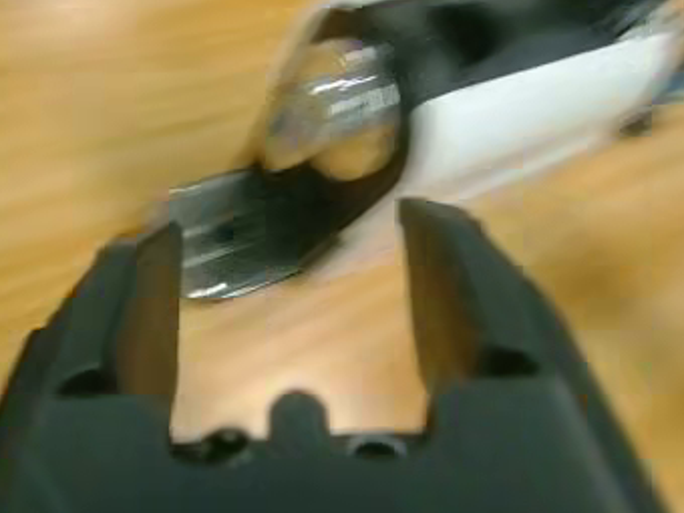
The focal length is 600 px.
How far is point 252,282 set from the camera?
393mm

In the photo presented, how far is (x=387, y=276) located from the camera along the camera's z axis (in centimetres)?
47.4

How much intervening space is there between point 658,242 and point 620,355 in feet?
0.49

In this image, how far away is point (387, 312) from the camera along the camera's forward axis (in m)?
0.46

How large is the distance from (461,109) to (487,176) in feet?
0.27

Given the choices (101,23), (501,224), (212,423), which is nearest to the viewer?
(212,423)

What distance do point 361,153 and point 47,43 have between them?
0.901 ft

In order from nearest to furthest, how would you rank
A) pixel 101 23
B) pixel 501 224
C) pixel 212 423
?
pixel 212 423 < pixel 101 23 < pixel 501 224

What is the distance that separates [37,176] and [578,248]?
0.47m

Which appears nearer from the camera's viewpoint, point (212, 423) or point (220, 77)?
point (212, 423)

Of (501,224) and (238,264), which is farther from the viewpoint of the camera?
(501,224)

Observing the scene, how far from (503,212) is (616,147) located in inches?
7.52

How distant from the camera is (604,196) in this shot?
62.4 cm

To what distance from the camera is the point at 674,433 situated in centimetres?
54.8

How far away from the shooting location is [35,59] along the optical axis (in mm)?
403

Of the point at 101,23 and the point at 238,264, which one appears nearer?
the point at 238,264

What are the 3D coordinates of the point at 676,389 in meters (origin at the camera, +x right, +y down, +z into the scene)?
(0.299, 0.120, 0.568)

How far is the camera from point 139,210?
400mm

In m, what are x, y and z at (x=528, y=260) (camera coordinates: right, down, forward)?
(0.162, 0.004, 0.547)

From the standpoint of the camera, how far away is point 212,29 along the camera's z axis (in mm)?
480

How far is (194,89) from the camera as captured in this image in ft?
1.49

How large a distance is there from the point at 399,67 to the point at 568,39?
0.10m

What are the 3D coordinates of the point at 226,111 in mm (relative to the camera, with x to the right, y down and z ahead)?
(-90, -113, 460)
